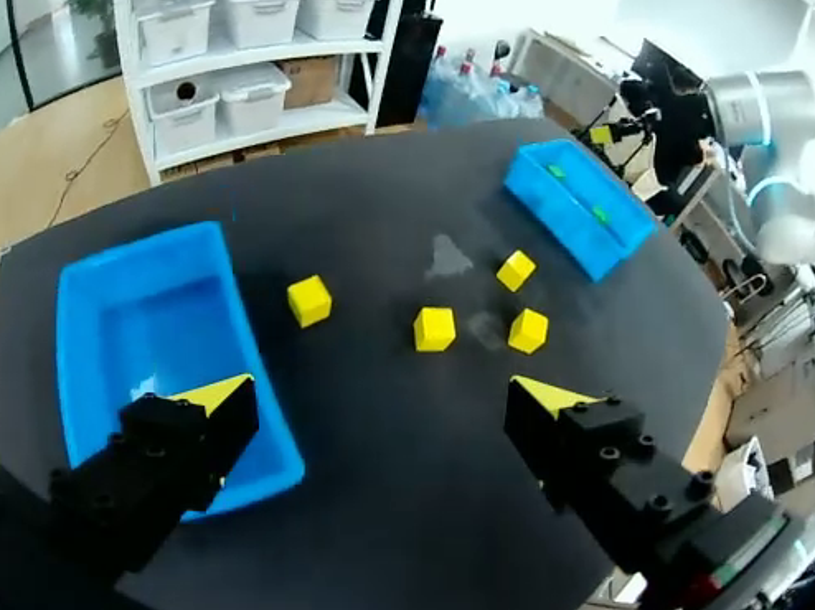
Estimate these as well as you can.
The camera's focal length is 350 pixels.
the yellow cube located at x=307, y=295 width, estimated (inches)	1.4
